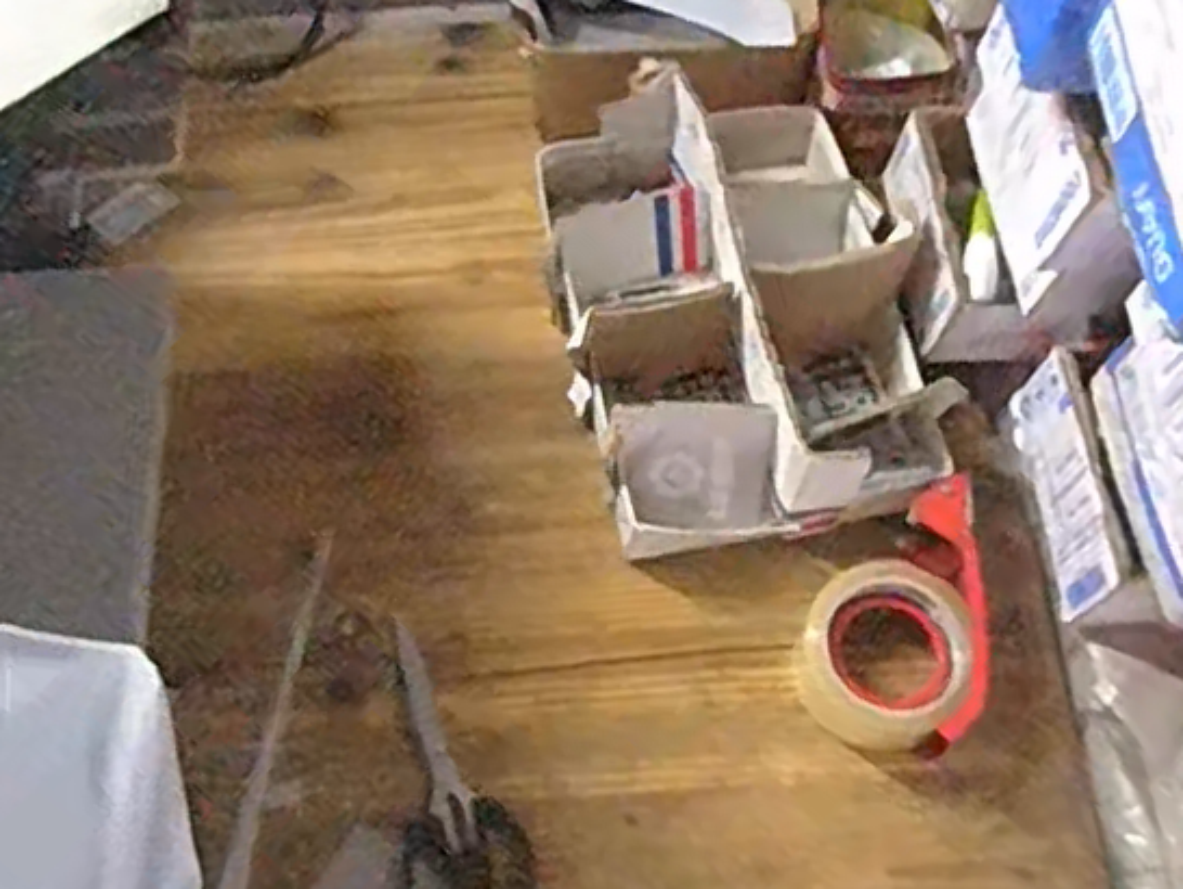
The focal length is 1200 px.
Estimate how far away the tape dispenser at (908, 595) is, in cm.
70.7
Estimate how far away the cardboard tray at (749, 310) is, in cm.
78.4
